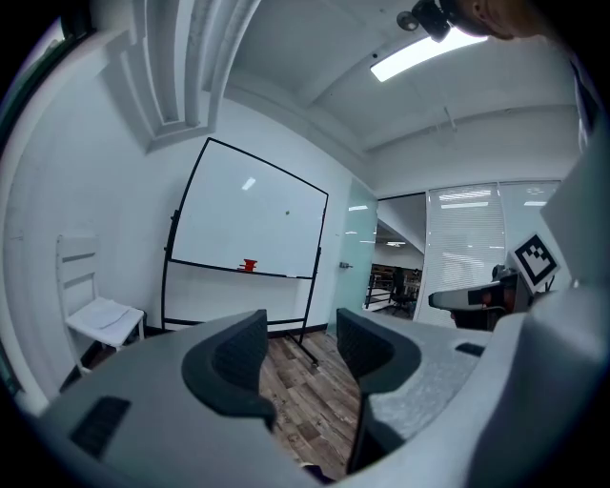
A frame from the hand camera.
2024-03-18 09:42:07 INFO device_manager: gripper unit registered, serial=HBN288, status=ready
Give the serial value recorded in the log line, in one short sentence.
The serial is HBN288.

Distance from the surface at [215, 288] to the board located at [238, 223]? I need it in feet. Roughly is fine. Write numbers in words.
Two feet

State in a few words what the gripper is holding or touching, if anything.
Nothing, it's empty.

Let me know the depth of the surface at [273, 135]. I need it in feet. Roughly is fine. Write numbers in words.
Five feet

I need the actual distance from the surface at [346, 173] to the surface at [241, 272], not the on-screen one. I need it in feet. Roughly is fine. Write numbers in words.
Seven feet

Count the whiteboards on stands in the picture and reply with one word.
One

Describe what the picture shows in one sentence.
A wide-angle view from a gripper shows an office room with a whiteboard on a black frame, a white chair, a wood-look floor and an open doorway beside glass panels.

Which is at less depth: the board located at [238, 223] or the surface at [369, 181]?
The board located at [238, 223]

